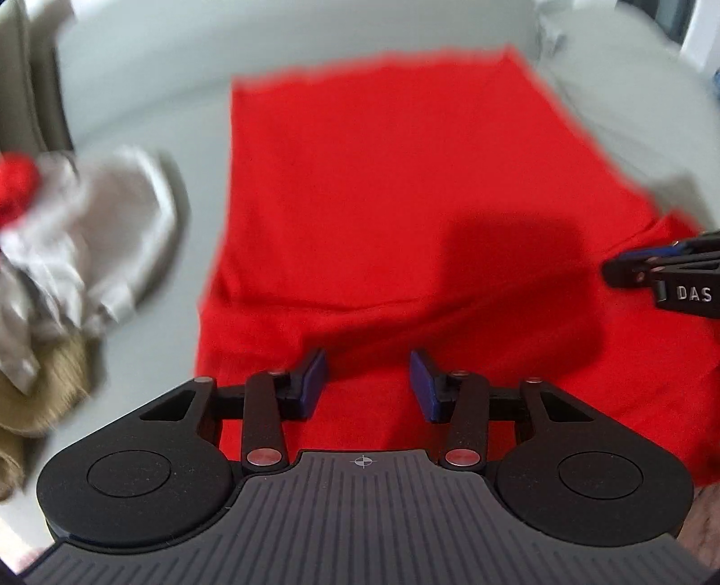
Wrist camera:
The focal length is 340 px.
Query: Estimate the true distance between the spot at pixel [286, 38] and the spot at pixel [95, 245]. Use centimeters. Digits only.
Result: 38.9
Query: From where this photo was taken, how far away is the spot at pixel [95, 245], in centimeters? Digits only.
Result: 19.1
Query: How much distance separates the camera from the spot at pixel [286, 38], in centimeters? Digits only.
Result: 38.3
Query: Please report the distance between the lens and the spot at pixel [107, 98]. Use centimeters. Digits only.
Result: 37.8
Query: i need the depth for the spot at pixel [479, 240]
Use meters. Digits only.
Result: 0.223
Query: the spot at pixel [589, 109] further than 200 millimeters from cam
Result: Yes
